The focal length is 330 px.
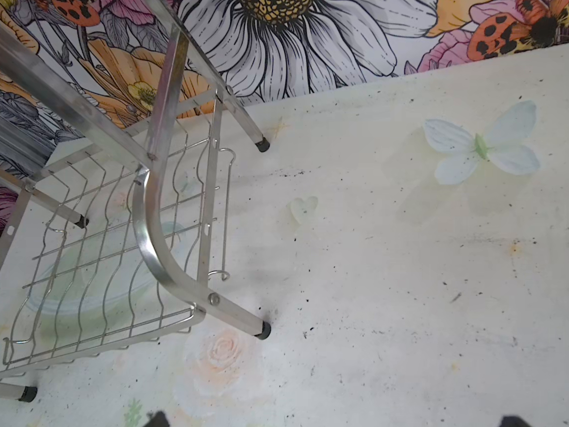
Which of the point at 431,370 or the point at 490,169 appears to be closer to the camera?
the point at 431,370

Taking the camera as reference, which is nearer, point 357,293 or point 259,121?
point 357,293

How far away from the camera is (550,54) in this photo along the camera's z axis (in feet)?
1.036

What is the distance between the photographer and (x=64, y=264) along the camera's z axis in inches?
20.76

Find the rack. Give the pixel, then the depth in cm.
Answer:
[156,220], 23.2 cm

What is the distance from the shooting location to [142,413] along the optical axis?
0.335 metres

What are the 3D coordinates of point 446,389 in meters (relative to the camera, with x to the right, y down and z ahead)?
(0.118, 0.121, 0.219)

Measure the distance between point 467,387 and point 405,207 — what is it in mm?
155

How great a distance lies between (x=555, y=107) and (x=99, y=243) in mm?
573

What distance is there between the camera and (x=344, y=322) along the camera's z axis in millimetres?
281

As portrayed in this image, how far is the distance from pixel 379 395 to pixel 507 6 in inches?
14.50

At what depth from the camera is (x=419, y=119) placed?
0.353 metres

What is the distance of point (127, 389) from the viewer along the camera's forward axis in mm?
360

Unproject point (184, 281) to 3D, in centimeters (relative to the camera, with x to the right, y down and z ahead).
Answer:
(-6.6, 4.5, 23.8)

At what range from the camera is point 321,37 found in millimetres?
407

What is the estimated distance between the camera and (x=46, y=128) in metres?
0.724

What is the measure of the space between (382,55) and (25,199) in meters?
0.490

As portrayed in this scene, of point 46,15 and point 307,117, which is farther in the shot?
point 46,15
